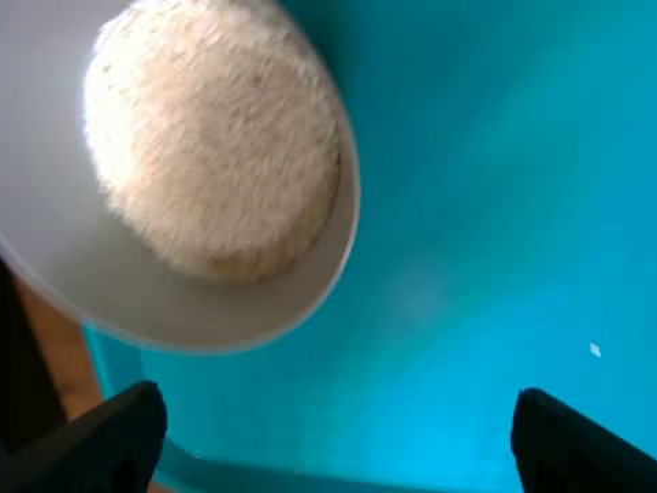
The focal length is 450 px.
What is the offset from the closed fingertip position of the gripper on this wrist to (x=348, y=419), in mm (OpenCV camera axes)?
(9, 56, 135)

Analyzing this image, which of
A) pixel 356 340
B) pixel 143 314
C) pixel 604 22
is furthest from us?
pixel 356 340

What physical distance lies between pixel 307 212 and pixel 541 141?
86 mm

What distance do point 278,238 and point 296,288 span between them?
21 millimetres

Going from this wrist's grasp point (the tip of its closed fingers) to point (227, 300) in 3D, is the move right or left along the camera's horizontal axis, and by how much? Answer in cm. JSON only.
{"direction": "left", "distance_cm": 4.0}

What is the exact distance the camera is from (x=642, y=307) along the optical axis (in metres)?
0.176

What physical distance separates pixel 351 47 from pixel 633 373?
0.181 m

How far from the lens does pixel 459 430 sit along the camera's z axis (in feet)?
0.727

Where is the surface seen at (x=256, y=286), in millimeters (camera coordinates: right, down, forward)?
(-28, 16, 175)

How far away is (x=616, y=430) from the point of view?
20.7cm

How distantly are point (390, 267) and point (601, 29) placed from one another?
109mm

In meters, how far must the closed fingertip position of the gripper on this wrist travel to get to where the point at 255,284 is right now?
0.089

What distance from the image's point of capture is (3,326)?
229 millimetres

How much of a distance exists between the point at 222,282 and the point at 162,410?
0.087 m

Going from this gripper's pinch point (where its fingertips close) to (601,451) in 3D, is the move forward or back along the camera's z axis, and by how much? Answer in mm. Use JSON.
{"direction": "back", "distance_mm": 30}

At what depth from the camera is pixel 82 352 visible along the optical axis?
24.1 centimetres

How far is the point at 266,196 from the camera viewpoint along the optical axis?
0.165 m

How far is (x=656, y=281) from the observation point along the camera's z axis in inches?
6.68

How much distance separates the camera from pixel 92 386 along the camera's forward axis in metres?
0.252

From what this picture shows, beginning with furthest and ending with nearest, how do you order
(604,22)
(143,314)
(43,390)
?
(43,390)
(143,314)
(604,22)

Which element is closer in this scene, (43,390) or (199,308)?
(199,308)

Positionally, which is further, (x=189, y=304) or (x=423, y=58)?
(x=189, y=304)

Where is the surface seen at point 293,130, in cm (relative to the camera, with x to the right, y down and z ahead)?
(-1.2, -4.0, 15.4)

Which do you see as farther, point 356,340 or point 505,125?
point 356,340

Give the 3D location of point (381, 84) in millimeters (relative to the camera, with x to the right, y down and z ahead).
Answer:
(18, -56, 152)

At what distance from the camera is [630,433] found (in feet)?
0.678

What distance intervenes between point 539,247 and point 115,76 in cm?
16.8
